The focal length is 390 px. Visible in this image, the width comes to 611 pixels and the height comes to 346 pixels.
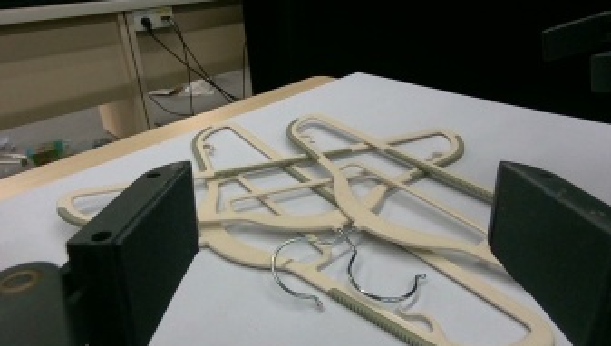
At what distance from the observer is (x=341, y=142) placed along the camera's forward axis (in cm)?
46.8

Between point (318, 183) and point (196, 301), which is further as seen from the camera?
point (318, 183)

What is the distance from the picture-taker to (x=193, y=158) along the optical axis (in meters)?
0.45

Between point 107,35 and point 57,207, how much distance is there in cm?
139.7

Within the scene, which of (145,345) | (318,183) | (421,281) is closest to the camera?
(145,345)

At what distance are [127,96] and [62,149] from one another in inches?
19.06

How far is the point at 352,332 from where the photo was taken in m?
0.24

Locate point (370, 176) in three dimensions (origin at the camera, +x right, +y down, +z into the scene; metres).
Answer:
(0.066, 0.003, 0.397)

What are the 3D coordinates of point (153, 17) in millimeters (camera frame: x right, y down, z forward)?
(-619, -635, 1575)

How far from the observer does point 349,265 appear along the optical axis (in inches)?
11.34

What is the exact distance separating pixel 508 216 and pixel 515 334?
7.20 inches

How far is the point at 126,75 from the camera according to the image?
1614 millimetres

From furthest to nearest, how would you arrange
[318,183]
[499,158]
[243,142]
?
[243,142], [499,158], [318,183]

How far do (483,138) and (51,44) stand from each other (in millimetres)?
1525

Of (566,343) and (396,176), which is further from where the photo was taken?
(396,176)

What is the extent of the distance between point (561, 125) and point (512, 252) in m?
0.49

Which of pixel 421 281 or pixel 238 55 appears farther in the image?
pixel 238 55

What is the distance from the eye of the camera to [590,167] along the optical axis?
399mm

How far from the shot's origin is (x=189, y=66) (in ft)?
5.77

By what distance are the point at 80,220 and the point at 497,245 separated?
13.12 inches

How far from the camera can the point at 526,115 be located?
0.52m

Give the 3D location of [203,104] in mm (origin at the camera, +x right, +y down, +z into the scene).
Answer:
(-594, -405, 2295)

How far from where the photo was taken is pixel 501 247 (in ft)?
0.31
